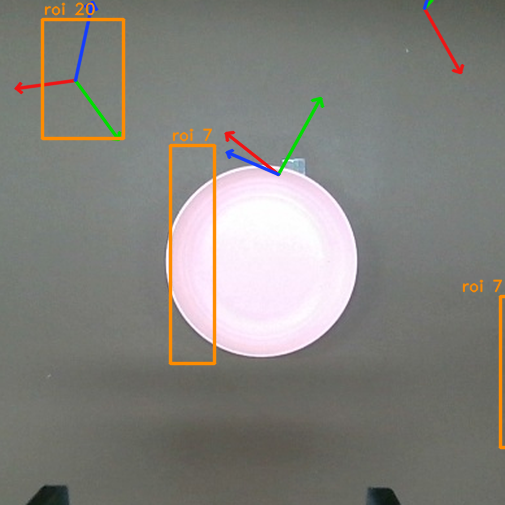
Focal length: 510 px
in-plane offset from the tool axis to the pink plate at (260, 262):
right 0.8 inches; up 3.0 inches
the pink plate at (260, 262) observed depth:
21.2 inches
